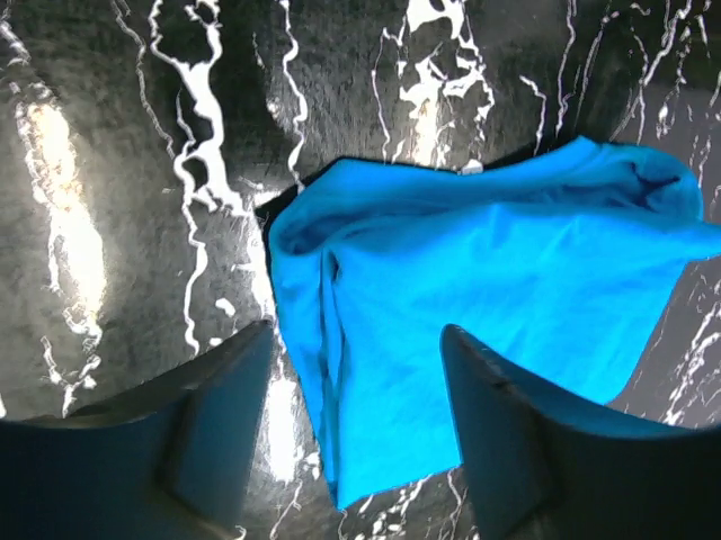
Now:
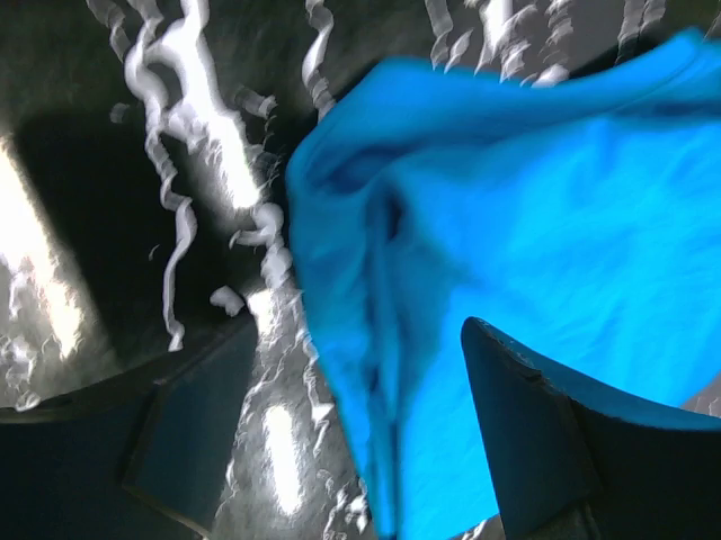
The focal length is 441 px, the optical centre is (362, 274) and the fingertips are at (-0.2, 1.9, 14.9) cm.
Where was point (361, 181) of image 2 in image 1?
[321, 237]
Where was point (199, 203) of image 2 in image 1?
[213, 244]
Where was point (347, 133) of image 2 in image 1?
[313, 206]
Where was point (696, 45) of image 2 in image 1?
[598, 143]
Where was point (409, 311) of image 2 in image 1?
[347, 325]
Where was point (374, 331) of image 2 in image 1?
[325, 336]
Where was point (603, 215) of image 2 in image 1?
[506, 268]
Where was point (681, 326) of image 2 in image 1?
[576, 350]
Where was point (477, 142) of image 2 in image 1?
[409, 214]
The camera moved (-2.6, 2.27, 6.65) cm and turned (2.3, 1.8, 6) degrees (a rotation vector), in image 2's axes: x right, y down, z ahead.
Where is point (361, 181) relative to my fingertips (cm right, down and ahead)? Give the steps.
In image 1: (321, 237)
Lens distortion: small
With the camera's turn undone = (321, 237) rotated by (-2.3, -1.8, -6) degrees = (304, 260)
Shift in y = 260 - 181 = 79 px
Pixels from centre = 260 - 274 = -14 px
Depth = (focal length * move down - pixels from centre * move ahead) / shift = (441 * 2.27 - (-14) * 6.65) / 79 = (1001.07 - (-93.1)) / 79 = 1094.17 / 79 = 13.9 cm
Right of the camera = (x - centre x) * depth / focal length = (361 - 362) * 13.9 / 441 = 0.0 cm
Down from the camera = (y - centre y) * depth / focal length = (181 - 274) * 13.9 / 441 = -2.9 cm
Offset = (right, down, depth) - fingertips = (0.0, -2.9, 13.9) - (-0.2, 1.9, 14.9) = (0.2, -4.8, -1.0) cm
Between the fingers? no
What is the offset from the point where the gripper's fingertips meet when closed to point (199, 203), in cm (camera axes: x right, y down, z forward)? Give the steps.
In image 1: (213, 244)
Lens distortion: small
With the camera's turn undone = (213, 244) rotated by (-2.3, -1.8, -6) degrees = (196, 278)
Shift in y = 278 - 203 = 75 px
Pixels from centre = 278 - 274 = 4 px
Depth = (focal length * move down - pixels from centre * move ahead) / shift = (441 * 2.27 - 4 * 6.65) / 75 = (1001.07 - 26.6) / 75 = 974.47 / 75 = 13.0 cm
Right of the camera = (x - centre x) * depth / focal length = (199 - 362) * 13.0 / 441 = -4.8 cm
Down from the camera = (y - centre y) * depth / focal length = (203 - 274) * 13.0 / 441 = -2.1 cm
Offset = (right, down, depth) - fingertips = (-4.8, -2.1, 13.0) - (-0.2, 1.9, 14.9) = (-4.6, -4.0, -1.9) cm
Between the fingers? no
